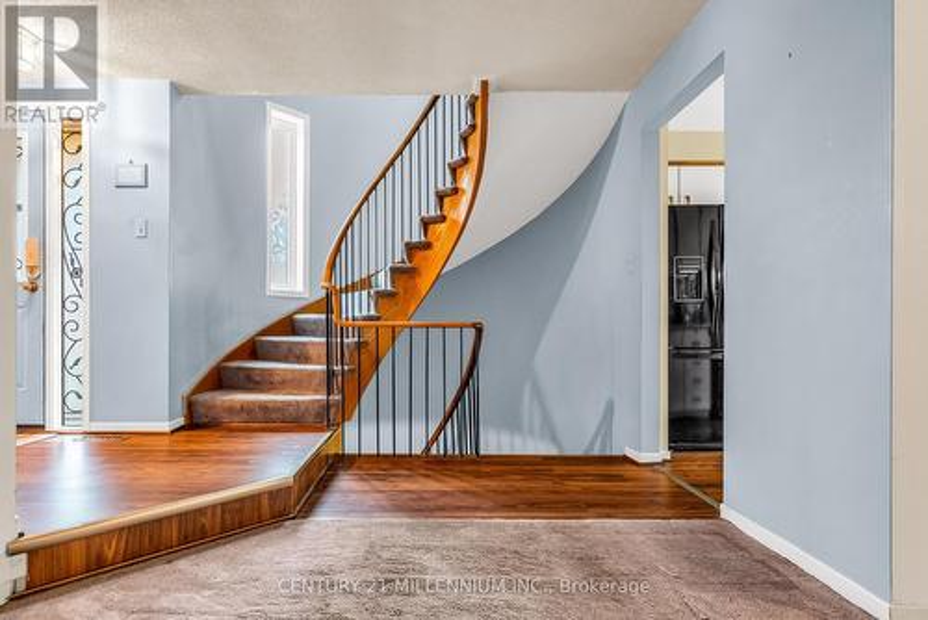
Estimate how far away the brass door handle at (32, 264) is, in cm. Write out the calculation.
Endpoints: (34, 237), (30, 292)
Real size ≈ 37.8 cm
Size in the image = √((34 − 30)² + (292 − 237)²) = 55 px
Focal length ≈ 660 px
Distance = focal length × real size / size in the image = 660 × 37.8 / 55 = 453.6 cm
